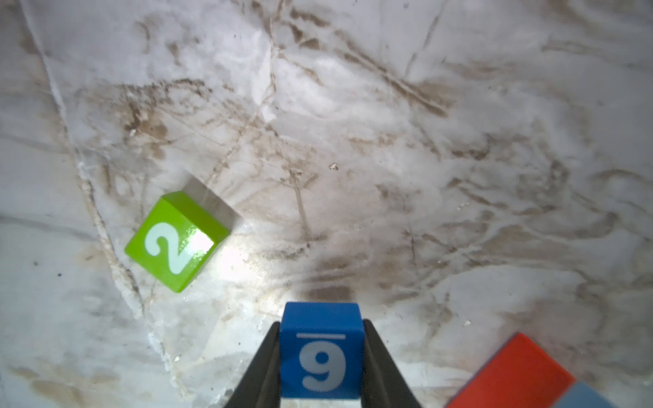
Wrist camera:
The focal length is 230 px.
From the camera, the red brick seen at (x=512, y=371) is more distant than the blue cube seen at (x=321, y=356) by 0.033 m.
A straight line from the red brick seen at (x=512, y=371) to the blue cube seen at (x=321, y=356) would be 0.103 m long.
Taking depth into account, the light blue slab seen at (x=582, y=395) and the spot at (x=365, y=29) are 0.160 m apart.
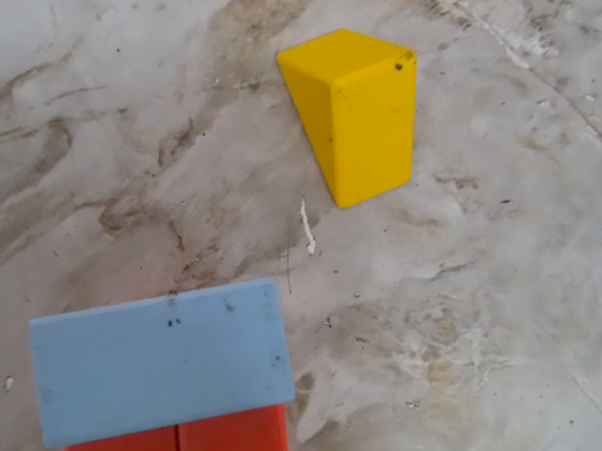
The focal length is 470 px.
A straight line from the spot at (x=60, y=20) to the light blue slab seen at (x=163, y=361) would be 0.128 m long.
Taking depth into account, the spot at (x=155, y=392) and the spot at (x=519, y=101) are 0.170 m apart.
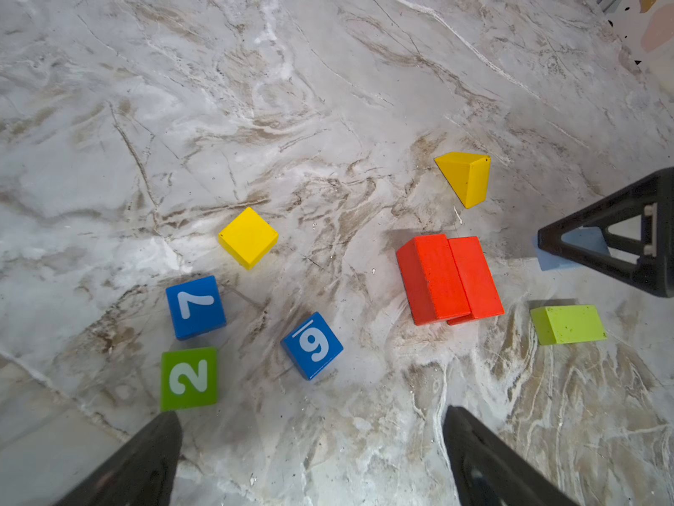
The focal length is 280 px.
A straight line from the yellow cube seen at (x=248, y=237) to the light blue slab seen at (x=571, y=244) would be 0.234 m long.
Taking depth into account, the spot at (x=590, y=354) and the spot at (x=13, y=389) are 0.429 m apart.
